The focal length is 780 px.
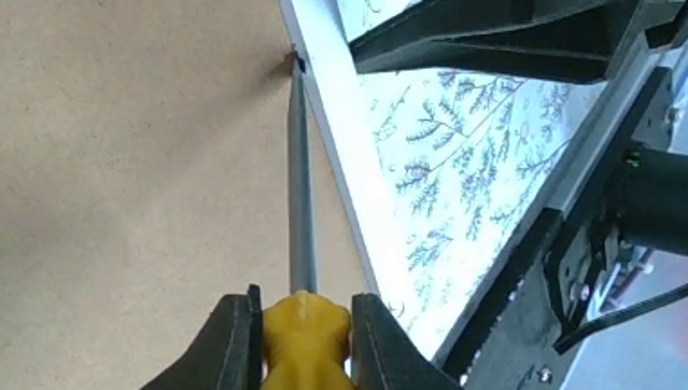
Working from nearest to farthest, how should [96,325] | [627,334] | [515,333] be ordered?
1. [96,325]
2. [515,333]
3. [627,334]

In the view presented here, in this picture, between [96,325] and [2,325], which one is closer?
[2,325]

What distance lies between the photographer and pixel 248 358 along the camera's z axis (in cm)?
10.7

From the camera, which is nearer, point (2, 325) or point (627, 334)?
point (2, 325)

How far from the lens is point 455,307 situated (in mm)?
370

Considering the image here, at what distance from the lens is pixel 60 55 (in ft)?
0.545

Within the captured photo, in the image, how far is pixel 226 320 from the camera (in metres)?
0.121

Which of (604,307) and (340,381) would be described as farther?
(604,307)

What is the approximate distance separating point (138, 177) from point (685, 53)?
53.0 cm

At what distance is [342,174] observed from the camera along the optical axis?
27.4cm

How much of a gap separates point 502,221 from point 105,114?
256mm

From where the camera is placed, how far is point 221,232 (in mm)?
219

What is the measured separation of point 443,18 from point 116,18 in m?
0.081

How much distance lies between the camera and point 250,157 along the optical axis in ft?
0.737

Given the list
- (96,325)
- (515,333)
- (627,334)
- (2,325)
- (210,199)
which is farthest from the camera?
(627,334)

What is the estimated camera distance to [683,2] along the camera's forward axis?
17.9cm

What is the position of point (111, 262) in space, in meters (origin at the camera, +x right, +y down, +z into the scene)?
(-0.056, 0.016, 0.185)

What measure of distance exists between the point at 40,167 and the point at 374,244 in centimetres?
15.8

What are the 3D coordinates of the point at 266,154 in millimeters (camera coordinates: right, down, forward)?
(-23, -12, 231)

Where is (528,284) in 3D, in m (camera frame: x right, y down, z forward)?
(0.102, 0.050, 0.433)

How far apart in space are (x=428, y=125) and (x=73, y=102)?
0.177 metres

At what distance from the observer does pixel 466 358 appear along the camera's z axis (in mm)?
396
